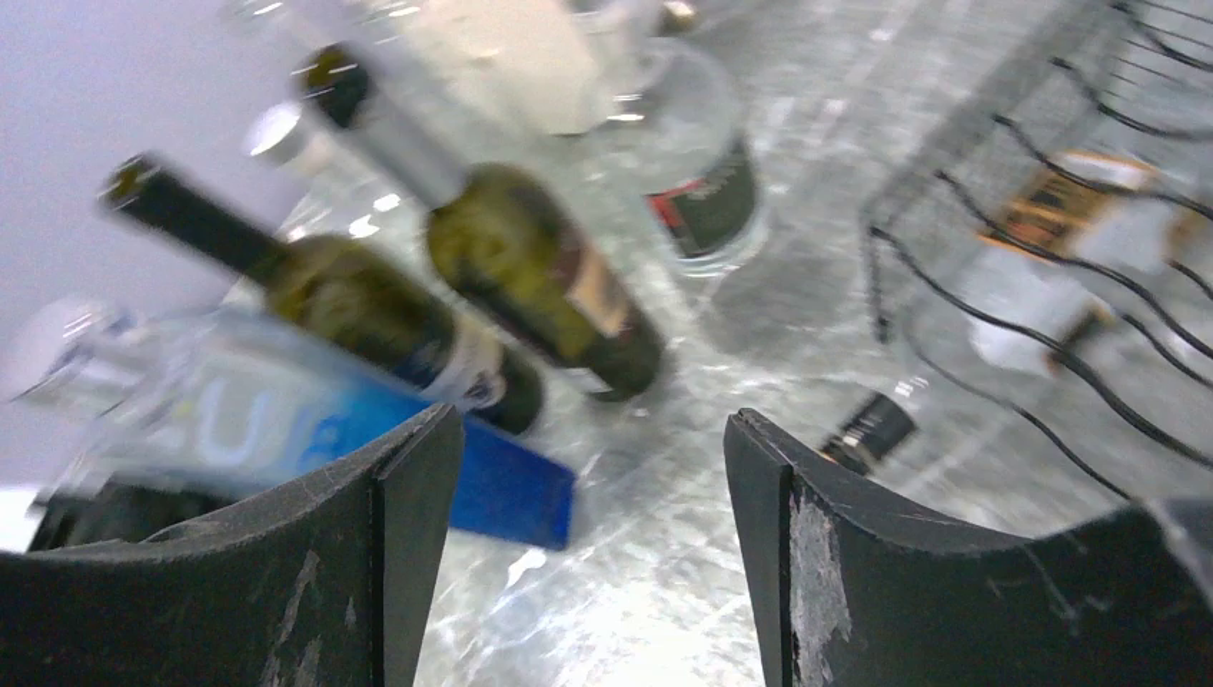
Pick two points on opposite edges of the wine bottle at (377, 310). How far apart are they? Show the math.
True size ≈ 28.6 cm
Opposite edges: (117, 171), (541, 399)
Apparent size = √((541 − 117)² + (399 − 171)²) = 481 px
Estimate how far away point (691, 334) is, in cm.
45.4
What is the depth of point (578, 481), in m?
0.44
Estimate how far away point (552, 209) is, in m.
0.30
